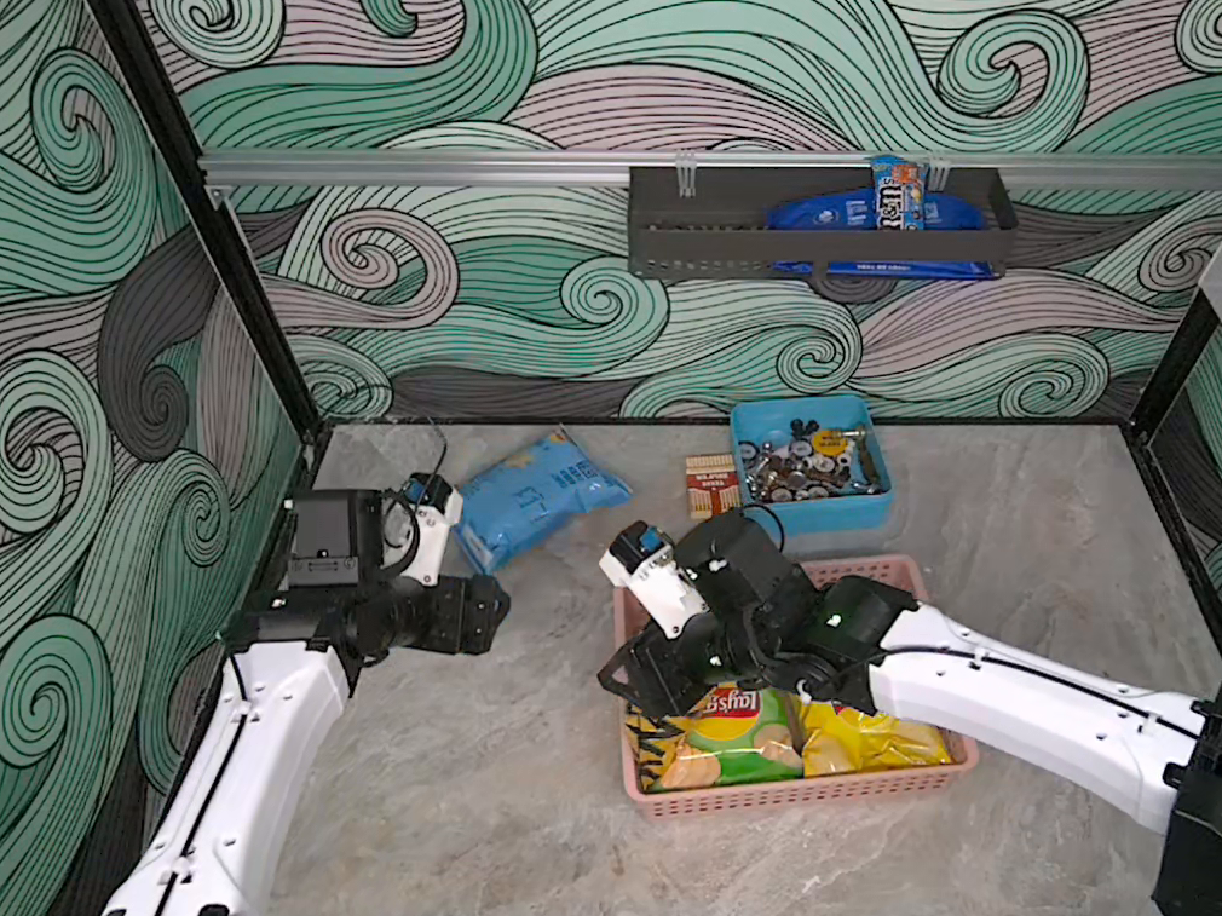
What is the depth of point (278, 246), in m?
1.069
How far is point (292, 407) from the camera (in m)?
1.220
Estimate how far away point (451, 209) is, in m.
1.033
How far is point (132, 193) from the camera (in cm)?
89.5
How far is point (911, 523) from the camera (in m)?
1.141
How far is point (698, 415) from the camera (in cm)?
127.3
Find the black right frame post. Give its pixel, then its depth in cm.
(1179, 341), 116.1 cm
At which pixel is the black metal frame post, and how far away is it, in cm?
(209, 225), 100.3 cm
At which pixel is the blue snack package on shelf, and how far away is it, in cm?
(897, 200), 91.5 cm
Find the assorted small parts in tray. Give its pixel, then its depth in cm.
(813, 465), 117.4 cm
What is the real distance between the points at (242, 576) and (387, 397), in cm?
31.2
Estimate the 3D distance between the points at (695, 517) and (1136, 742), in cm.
70.2
